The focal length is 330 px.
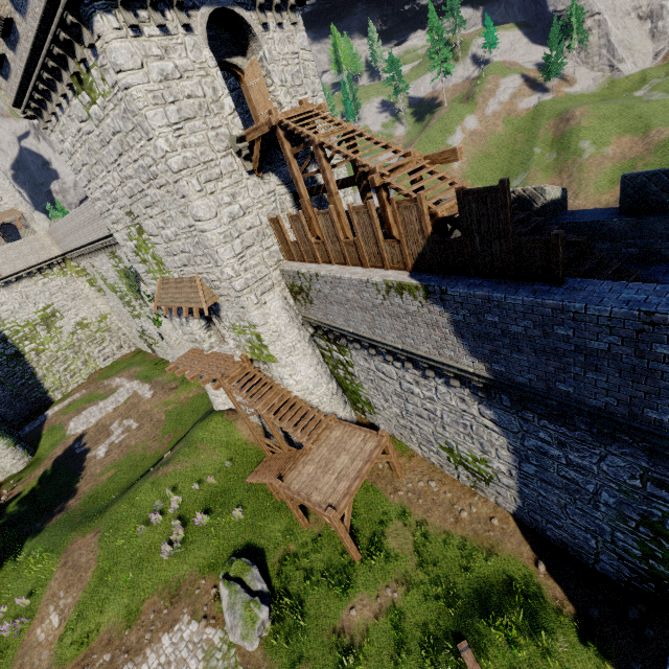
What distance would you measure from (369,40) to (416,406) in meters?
95.4

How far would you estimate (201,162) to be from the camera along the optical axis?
1273cm

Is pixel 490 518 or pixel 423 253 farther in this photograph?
pixel 490 518

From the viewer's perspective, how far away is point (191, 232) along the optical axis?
1399 cm

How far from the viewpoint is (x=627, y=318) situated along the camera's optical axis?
5641 millimetres

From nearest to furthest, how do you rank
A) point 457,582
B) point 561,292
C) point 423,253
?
point 561,292 → point 423,253 → point 457,582

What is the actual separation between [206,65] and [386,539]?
19.8 m

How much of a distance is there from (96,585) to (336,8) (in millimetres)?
106138

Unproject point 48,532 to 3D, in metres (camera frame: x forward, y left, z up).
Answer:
(20.17, 17.24, -11.95)

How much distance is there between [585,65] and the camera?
61344mm

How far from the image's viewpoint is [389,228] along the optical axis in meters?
10.7

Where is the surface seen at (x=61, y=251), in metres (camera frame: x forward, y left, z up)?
(36.12, 29.52, 8.97)

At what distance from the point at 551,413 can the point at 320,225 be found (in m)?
9.34

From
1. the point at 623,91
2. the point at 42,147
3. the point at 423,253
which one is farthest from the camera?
the point at 42,147

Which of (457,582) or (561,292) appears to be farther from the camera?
(457,582)

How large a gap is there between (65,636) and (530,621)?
19.1 metres

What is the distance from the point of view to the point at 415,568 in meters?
12.8

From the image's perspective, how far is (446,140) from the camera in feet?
206

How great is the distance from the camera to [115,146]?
13.6 metres

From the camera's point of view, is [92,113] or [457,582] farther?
[92,113]

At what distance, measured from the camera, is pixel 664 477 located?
7.23m

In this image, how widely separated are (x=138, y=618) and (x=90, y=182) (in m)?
20.6

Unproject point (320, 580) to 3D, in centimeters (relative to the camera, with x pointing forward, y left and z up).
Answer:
(1352, 57, -995)
